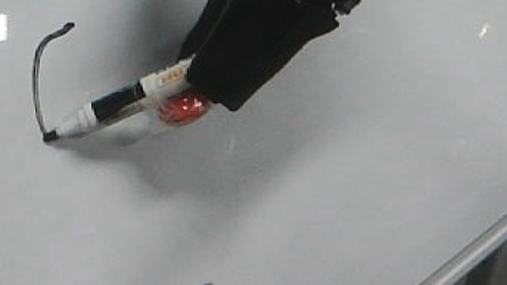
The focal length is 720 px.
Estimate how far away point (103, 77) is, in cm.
39.3
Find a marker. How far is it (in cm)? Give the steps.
Pixel: (164, 84)
Opposite edges: (44, 141), (186, 73)
Size in pixels = √((186 − 44)² + (141 − 73)²) = 157 px
True size ≈ 8.3 cm
Distance = focal length × true size ÷ size in pixels = 720 × 8.3 ÷ 157 = 38.1 cm
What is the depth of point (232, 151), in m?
0.438
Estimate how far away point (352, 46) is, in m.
0.484
